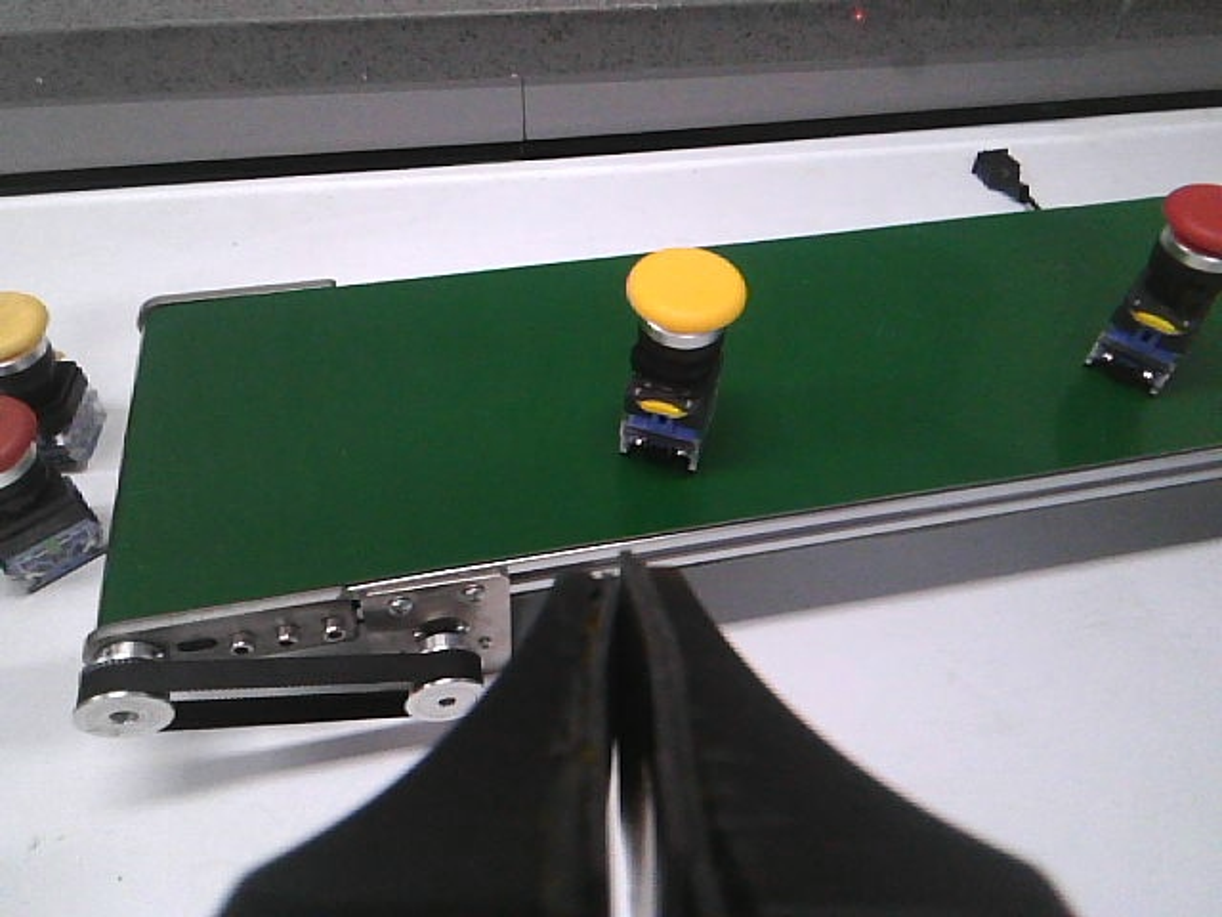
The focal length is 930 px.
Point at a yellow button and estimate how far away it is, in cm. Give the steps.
Location: (690, 291)
Endpoints: (627, 291), (745, 291)
Span in the image = 745 - 627 = 118 px
Physical span: about 3.6 cm
Depth = focal length * physical span / span in the image = 930 * 3.6 / 118 = 28.4 cm
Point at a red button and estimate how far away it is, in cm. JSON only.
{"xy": [1194, 209], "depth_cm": 33.7}
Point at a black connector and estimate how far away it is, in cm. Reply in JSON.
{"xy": [995, 167], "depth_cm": 57.8}
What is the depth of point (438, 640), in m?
0.32
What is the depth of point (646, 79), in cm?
56.0
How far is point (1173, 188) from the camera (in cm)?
59.4
